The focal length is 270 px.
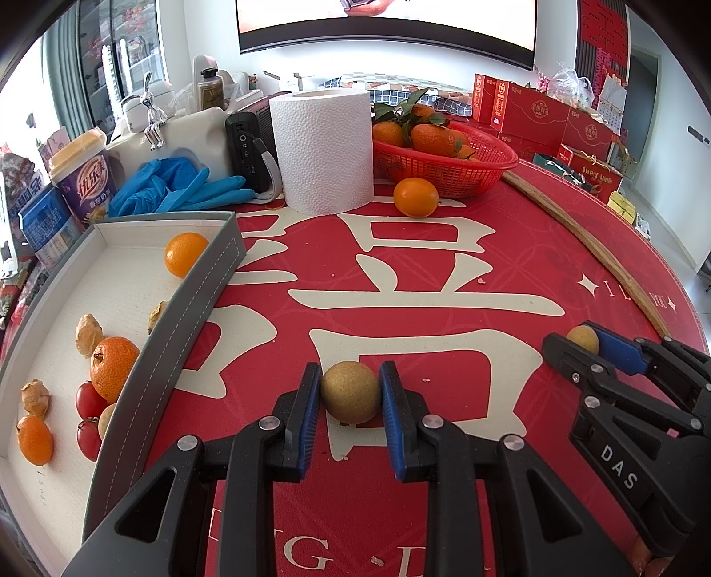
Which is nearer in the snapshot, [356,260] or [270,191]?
[356,260]

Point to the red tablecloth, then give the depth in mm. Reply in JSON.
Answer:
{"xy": [445, 284], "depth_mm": 166}

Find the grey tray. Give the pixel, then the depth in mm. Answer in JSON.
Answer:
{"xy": [187, 320], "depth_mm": 129}

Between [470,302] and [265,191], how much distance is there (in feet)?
0.688

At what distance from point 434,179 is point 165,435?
0.857 feet

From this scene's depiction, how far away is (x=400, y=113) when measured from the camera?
0.700 feet

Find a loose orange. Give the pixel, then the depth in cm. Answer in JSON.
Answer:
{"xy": [416, 197], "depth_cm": 19.2}

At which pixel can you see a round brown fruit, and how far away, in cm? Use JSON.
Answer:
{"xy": [350, 391], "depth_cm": 10.3}

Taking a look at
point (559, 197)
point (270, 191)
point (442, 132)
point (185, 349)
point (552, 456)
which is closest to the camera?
point (552, 456)

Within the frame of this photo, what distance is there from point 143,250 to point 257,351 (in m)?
0.168

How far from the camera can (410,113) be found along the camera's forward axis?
211mm

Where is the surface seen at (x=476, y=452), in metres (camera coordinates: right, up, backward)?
(0.039, -0.046, -0.068)

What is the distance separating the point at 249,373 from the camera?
0.130 metres

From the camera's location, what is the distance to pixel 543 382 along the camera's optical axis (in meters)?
0.119

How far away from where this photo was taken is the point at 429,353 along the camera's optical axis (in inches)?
5.35

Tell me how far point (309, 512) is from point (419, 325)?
0.362 feet

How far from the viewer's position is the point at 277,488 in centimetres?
9.5

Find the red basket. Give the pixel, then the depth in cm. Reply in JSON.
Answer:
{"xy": [471, 178], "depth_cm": 20.0}

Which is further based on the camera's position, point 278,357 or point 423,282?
point 423,282

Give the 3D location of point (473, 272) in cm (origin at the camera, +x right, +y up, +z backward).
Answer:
(8.5, 2.0, -17.2)

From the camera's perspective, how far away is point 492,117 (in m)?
1.038

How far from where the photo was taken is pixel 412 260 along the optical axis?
0.180m
